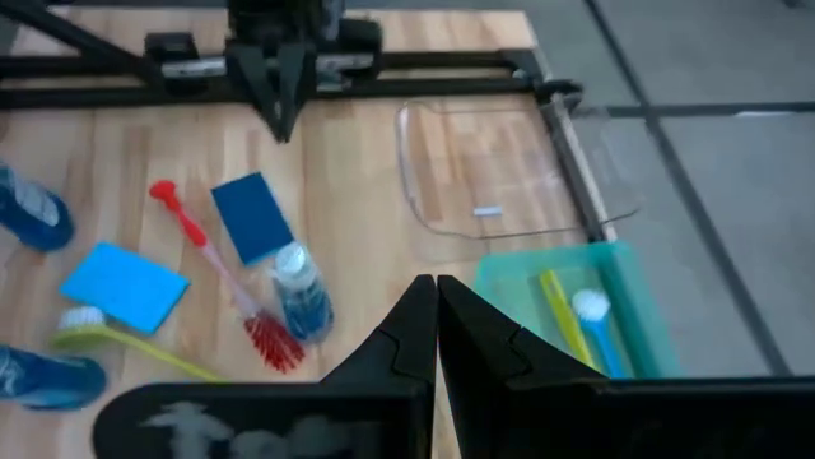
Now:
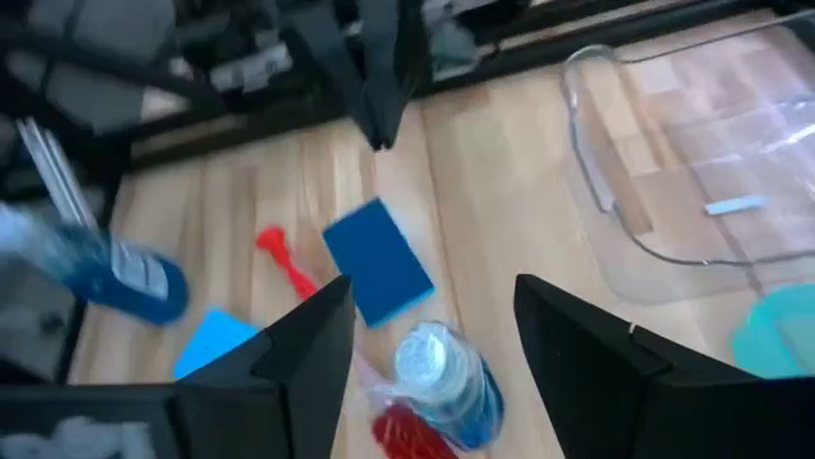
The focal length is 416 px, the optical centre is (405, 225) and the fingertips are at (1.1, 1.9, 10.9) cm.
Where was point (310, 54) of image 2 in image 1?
[243, 75]
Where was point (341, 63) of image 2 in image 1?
[264, 86]
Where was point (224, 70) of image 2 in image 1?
[173, 65]
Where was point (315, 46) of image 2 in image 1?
[248, 72]
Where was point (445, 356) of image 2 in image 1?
[304, 260]
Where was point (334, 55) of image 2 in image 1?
[260, 80]
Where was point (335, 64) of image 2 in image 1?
[260, 86]
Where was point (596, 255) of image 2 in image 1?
[406, 232]
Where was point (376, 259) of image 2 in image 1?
[254, 216]
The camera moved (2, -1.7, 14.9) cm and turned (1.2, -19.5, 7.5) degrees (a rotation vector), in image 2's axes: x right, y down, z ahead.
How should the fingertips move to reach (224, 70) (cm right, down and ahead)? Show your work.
Match in image 1: (173, 65)
Lens distortion: small
With the camera's turn undone = (173, 65) rotated by (-1.2, 19.5, -7.5) degrees = (320, 112)
Shift in x = 320 − 224 = 96 px
Pixels from centre = 320 − 405 = -85 px
Depth = (focal length × move right − pixels from centre × move ahead) / shift = (416 × 2 − (-85) × 14.9) / 96 = (832 − (-1266.5)) / 96 = 2098.5 / 96 = 21.9 cm
Right of the camera = (x − centre x) × depth / focal length = (224 − 405) × 21.9 / 416 = -9.5 cm
Down from the camera = (y − centre y) × depth / focal length = (70 − 225) × 21.9 / 416 = -8.2 cm
From the fingertips = (right, down, depth) − fingertips = (-9.5, -8.2, 21.9) − (1.1, 1.9, 10.9) = (-10.6, -10.1, 11.0) cm
Is that point where the fingertips would close? no
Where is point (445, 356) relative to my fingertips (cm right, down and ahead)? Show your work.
Match in image 1: (304, 260)
Lens distortion: small
With the camera's turn undone = (304, 260) rotated by (-1.2, 19.5, -7.5) degrees = (453, 271)
Shift in y = 271 − 356 = -85 px
Pixels from centre = 271 − 225 = 46 px
Depth = (focal length × move down − pixels from centre × move ahead) / shift = (416 × (-1.7) − 46 × 14.9) / (-85) = (-707.2 − 685.4) / (-85) = -1392.6 / (-85) = 16.4 cm
Right of the camera = (x − centre x) × depth / focal length = (445 − 405) × 16.4 / 416 = 1.6 cm
Down from the camera = (y − centre y) × depth / focal length = (356 − 225) × 16.4 / 416 = 5.2 cm
From the fingertips = (right, down, depth) − fingertips = (1.6, 5.2, 16.4) − (1.1, 1.9, 10.9) = (0.5, 3.3, 5.5) cm
Is that point where the fingertips would close? no
